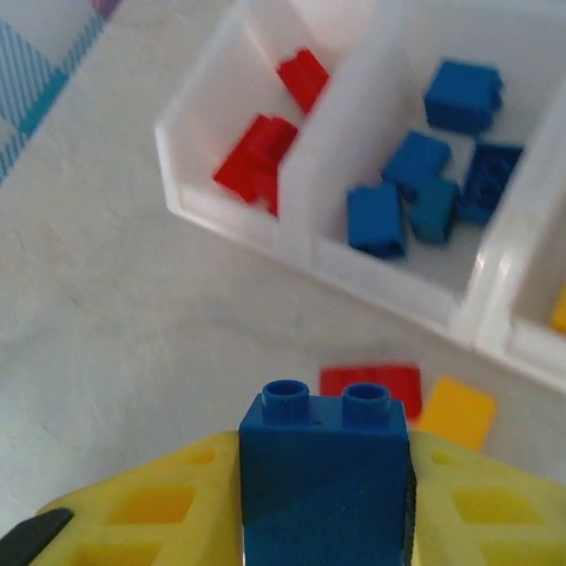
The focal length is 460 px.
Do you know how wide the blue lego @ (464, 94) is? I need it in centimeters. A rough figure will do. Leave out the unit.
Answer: 5
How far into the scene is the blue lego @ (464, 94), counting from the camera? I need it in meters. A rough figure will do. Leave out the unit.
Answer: 0.29
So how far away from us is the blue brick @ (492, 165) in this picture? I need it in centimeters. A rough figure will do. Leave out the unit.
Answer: 28
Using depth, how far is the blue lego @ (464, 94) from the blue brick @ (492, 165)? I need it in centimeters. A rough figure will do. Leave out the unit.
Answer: 5
